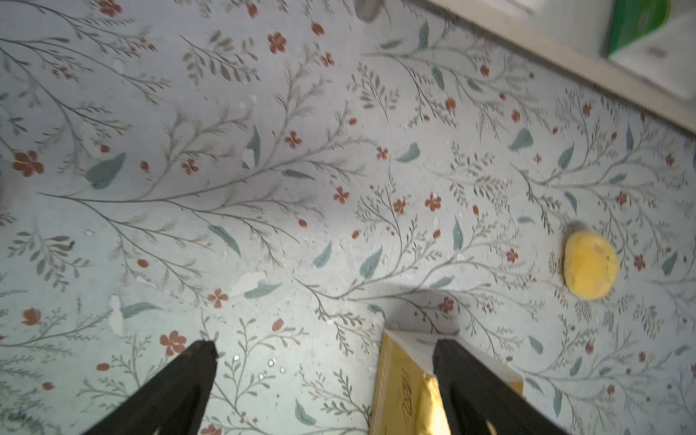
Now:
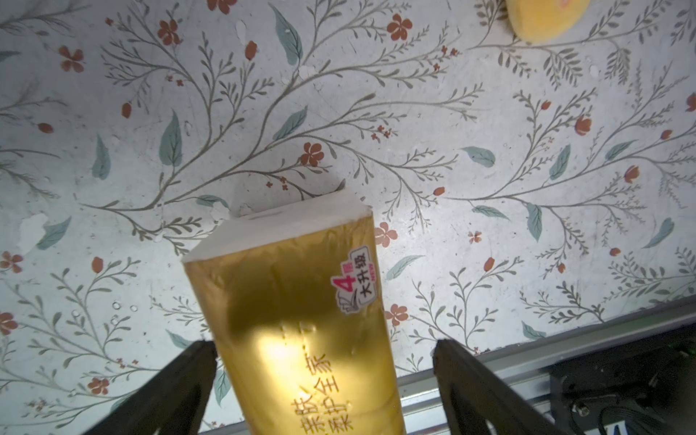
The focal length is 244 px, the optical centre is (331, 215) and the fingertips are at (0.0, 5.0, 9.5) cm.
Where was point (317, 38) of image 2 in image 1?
[472, 242]
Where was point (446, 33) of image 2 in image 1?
[533, 268]
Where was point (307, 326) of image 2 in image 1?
out of view
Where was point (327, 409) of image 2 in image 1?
out of view
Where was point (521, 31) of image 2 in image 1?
[572, 287]
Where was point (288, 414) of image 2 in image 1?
out of view
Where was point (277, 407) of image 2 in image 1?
out of view
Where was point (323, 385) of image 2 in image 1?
out of view
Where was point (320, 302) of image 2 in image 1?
out of view
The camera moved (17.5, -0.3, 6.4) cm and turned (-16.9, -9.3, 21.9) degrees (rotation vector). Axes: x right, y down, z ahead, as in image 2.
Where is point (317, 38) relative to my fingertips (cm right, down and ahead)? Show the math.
Same point in image 1: (472, 242)
Lens distortion: small
Without the rotation = (472, 242) rotated by (16.9, 9.3, -21.9) degrees = (524, 97)
Disparity in x = 524 - 317 = 207 px
Pixels from centre = 524 - 331 = 193 px
Depth = (focal length * move right - pixels from centre * move ahead) / disparity = (244 * 17.5 - 193 * 6.4) / 207 = (4270 - 1235.2) / 207 = 3034.8 / 207 = 14.7 cm
Right of the camera ~ -0.8 cm
Down from the camera ~ -10.0 cm
From the fingertips = (right, down, depth) - fingertips = (-0.8, -10.0, 14.7) - (0.0, 5.0, 9.5) = (-0.8, -15.0, 5.2) cm
Between the fingers? no
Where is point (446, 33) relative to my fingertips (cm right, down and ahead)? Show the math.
Same point in image 1: (533, 268)
Lens distortion: small
Without the rotation = (533, 268) rotated by (16.9, 9.3, -21.9) degrees = (610, 96)
Disparity in x = 610 - 446 = 164 px
Pixels from centre = 610 - 331 = 279 px
Depth = (focal length * move right - pixels from centre * move ahead) / disparity = (244 * 17.5 - 279 * 6.4) / 164 = (4270 - 1785.6) / 164 = 2484.4 / 164 = 15.1 cm
Right of the camera ~ 7.2 cm
Down from the camera ~ -10.6 cm
From the fingertips = (right, down, depth) - fingertips = (7.2, -10.6, 15.1) - (0.0, 5.0, 9.5) = (7.2, -15.6, 5.6) cm
Between the fingers? no
